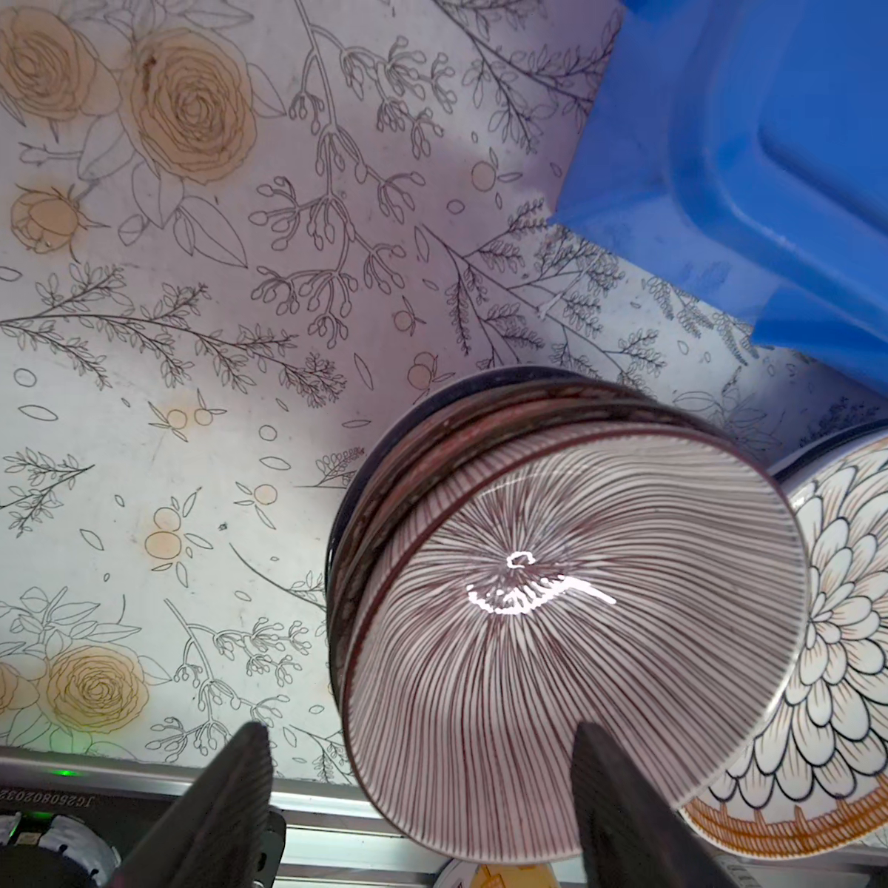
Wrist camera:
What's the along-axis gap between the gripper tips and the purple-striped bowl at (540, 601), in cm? Along the gripper's pointing direction, the purple-striped bowl at (540, 601) lies ahead of the fingertips by 7.1 cm.
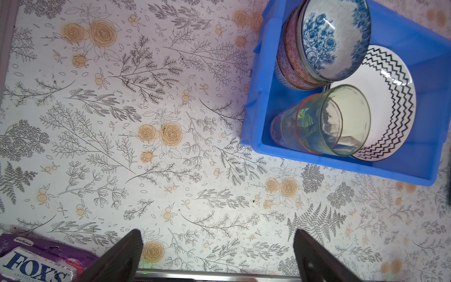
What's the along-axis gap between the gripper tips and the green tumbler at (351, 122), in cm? Along the gripper's pointing direction, the green tumbler at (351, 122) lies ahead of the fingertips by 14.9 cm.
